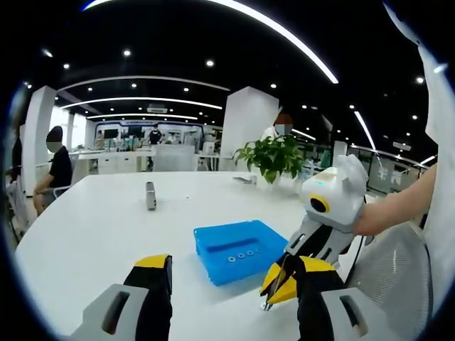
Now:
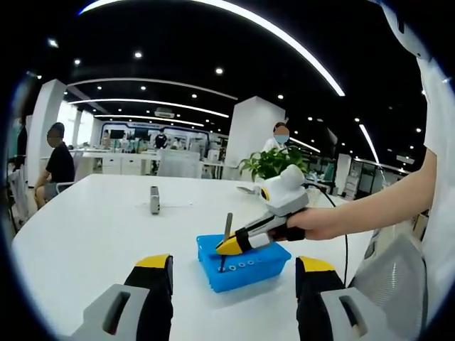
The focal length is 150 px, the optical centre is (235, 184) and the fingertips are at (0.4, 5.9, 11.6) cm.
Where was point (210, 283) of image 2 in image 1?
[209, 276]
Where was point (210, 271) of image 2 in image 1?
[208, 264]
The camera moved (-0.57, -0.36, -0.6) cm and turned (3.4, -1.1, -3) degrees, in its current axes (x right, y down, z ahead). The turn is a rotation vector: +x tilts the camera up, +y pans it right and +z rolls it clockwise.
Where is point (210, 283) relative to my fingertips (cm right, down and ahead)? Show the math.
In image 1: (209, 276)
Lens distortion: too large to triangulate
Depth by eye ≈ 21.7 cm
Right of the camera ≈ -4.5 cm
Down from the camera ≈ 17.1 cm
Offset = (right, down, depth) − fingertips = (-4.5, 17.1, 21.7) − (0.4, 5.9, 11.6) = (-4.9, 11.2, 10.1) cm
Between the fingers? no
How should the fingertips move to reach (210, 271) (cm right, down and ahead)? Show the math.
In image 1: (208, 264)
Lens distortion: too large to triangulate
Depth by eye ≈ 20.9 cm
Right of the camera ≈ -4.1 cm
Down from the camera ≈ 14.0 cm
Offset = (right, down, depth) − fingertips = (-4.1, 14.0, 20.9) − (0.4, 5.9, 11.6) = (-4.5, 8.1, 9.3) cm
Between the fingers? no
